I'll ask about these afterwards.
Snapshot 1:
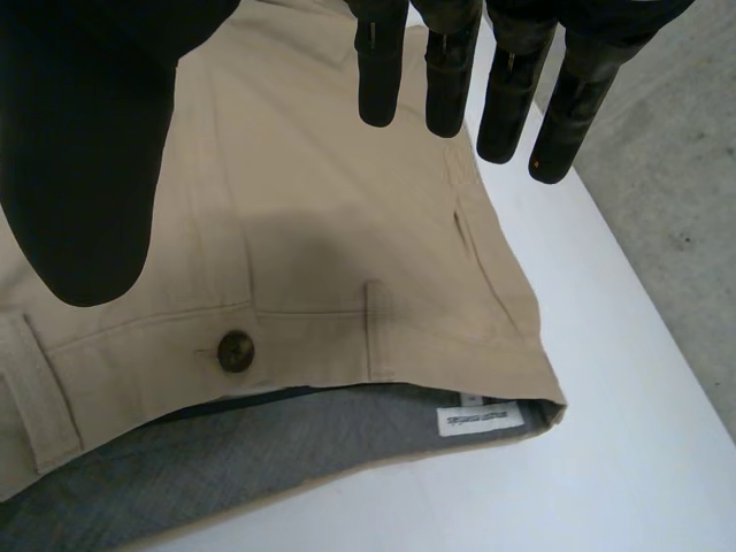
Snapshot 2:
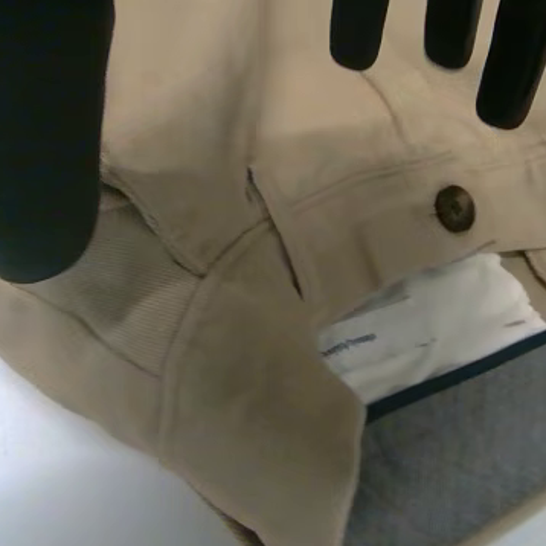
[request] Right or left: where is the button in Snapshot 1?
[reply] Left
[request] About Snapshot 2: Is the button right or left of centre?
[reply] Right
